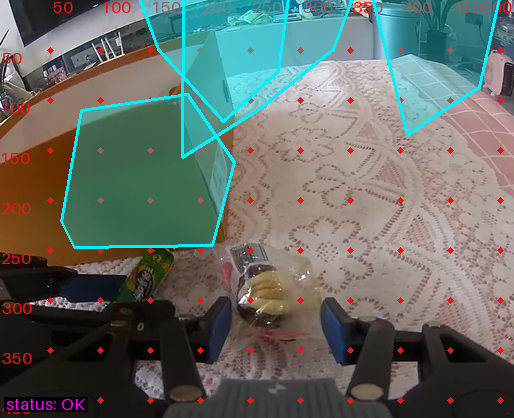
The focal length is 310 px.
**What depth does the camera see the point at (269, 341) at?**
160 millimetres

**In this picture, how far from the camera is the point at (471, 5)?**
1372 millimetres

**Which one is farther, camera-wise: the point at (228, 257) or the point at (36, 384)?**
The point at (228, 257)

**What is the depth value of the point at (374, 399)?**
50 millimetres

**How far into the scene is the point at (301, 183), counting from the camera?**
251 millimetres

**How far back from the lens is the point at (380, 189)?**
227 millimetres

